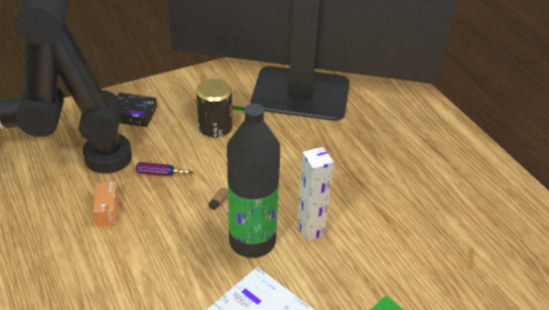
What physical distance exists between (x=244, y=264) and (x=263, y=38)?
1.767 feet

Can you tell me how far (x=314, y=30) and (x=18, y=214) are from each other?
0.696 metres

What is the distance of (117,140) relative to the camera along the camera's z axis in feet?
4.446

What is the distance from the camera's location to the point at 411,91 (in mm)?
1609

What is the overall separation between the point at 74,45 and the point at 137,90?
376mm

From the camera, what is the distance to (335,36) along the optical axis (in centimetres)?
146.1

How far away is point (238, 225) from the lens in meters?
1.172

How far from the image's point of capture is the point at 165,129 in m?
1.476

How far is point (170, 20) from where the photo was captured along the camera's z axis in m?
1.506

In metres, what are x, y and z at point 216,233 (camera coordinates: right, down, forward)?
(-0.109, 0.147, 1.262)

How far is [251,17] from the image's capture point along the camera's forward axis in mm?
1465

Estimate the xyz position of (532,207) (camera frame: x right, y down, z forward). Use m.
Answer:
(0.522, 0.107, 1.334)

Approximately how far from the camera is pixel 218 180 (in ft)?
4.477

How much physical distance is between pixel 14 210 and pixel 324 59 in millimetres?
716

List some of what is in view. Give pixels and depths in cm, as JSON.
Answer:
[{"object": "box", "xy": [314, 192], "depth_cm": 116.8}, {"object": "can", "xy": [215, 108], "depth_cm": 139.8}, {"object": "monitor", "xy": [315, 5], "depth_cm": 138.9}]
